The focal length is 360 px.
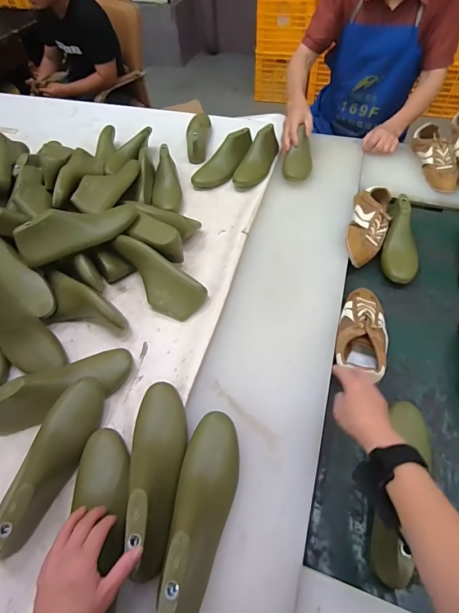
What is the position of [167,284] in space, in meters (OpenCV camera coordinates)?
(-0.127, -0.050, 0.725)

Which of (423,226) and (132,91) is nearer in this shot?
(423,226)

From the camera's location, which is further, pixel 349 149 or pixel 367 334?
pixel 349 149

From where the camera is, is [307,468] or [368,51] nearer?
[307,468]

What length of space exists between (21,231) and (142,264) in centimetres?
24.0

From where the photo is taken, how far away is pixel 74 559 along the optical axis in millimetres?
438

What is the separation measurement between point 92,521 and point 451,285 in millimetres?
810

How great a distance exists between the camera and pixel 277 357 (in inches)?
27.09

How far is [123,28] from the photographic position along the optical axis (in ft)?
5.568

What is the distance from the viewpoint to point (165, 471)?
0.542 meters

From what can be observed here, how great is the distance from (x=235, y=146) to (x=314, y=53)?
0.463m

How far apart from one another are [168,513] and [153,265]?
0.427 m

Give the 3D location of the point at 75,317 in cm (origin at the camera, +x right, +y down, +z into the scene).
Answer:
(-32.3, 1.6, 74.8)

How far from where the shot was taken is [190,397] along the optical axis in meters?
0.646

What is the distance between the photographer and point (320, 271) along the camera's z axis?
2.629 feet

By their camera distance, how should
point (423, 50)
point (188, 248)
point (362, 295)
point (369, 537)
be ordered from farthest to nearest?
point (423, 50) > point (188, 248) > point (362, 295) > point (369, 537)

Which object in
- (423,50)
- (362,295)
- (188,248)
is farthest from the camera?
(423,50)

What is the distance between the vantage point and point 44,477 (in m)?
0.528

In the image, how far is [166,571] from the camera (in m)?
0.454

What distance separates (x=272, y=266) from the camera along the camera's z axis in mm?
811

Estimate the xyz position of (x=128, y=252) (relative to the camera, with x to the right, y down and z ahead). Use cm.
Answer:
(-22.0, -12.2, 75.8)

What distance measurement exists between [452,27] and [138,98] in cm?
158.5

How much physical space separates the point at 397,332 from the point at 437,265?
22.2 centimetres
